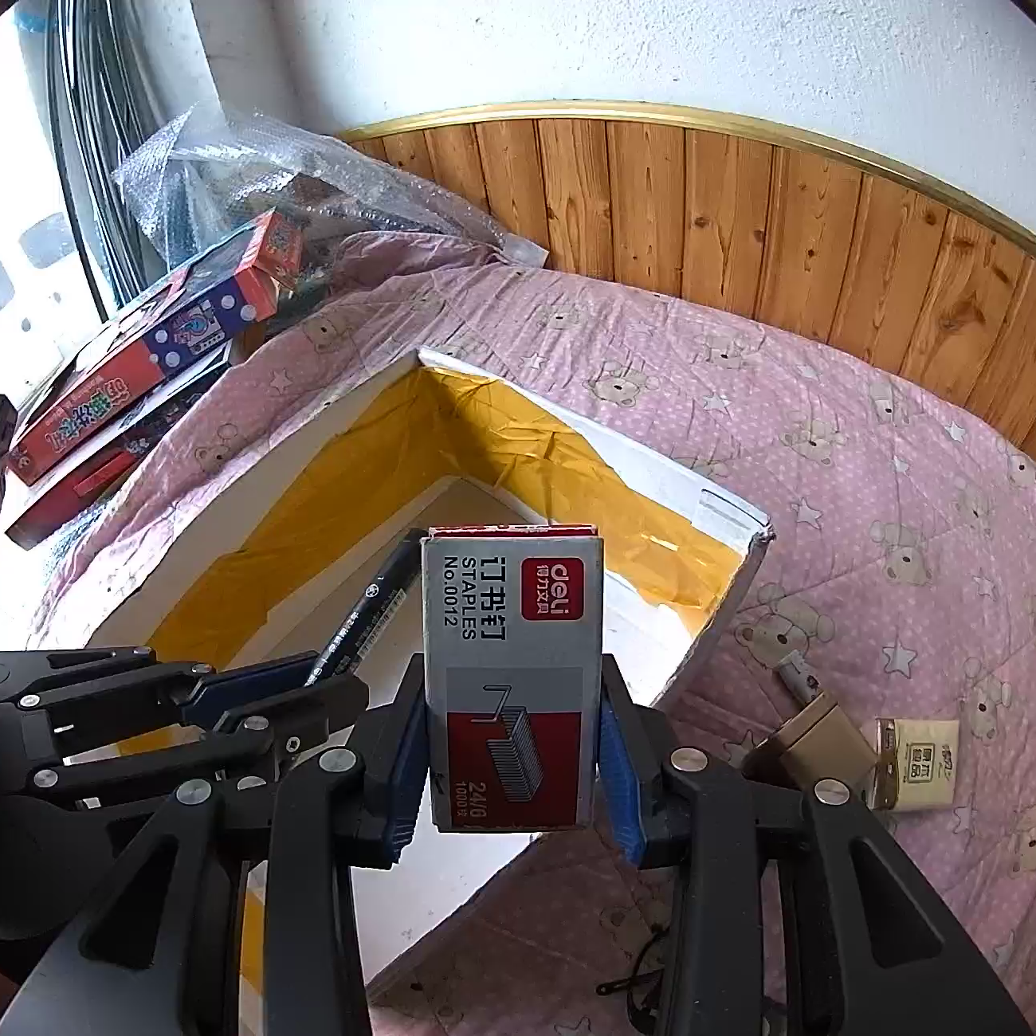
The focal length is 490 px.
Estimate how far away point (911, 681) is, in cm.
22.9
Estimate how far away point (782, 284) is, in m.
0.415
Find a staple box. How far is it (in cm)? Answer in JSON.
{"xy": [512, 676], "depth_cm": 9.9}
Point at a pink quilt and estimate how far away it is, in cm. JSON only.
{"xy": [911, 447], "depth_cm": 33.6}
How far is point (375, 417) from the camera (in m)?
0.284
